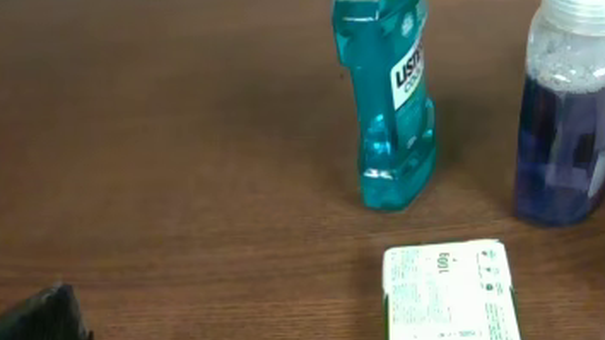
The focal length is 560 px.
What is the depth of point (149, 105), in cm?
42.4
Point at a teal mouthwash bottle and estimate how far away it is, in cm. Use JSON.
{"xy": [378, 14], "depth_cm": 23.7}
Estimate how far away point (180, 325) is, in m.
0.273
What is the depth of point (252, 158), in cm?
36.2
